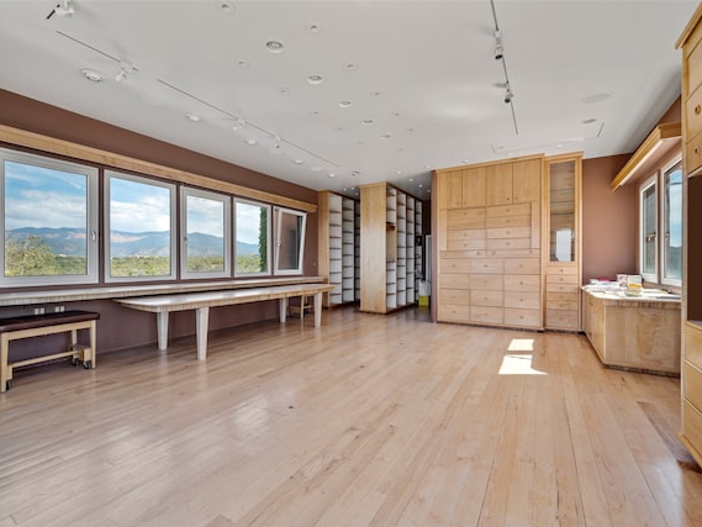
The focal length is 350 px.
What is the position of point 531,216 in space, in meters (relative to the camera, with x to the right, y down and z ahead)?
(3.11, -0.81, 6.17)

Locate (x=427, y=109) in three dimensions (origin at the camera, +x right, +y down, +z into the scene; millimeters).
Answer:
(911, -1850, 4234)

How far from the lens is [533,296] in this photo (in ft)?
20.3

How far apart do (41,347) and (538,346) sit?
6.43 m

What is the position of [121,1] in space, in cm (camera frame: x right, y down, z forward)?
(-164, -187, 245)

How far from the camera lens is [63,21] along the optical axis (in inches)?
104

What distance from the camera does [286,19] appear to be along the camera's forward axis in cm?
265

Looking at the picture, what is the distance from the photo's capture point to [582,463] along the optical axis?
7.04ft

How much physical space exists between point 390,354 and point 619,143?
488 cm

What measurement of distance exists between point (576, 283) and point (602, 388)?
3.00m

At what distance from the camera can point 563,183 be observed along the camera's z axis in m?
6.17

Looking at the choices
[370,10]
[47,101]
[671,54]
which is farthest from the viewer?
[47,101]

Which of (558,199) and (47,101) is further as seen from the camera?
(558,199)

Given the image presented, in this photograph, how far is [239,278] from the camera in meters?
6.83

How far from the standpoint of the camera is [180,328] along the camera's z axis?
554cm

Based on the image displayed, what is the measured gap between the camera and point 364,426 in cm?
259

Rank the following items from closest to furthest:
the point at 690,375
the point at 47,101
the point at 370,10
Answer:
1. the point at 690,375
2. the point at 370,10
3. the point at 47,101

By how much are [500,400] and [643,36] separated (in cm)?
323

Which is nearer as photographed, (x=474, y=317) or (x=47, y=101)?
(x=47, y=101)

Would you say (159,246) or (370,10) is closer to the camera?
(370,10)

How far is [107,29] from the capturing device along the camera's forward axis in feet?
8.97

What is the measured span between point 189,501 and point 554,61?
4.32 meters

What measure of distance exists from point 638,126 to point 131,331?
7528 millimetres
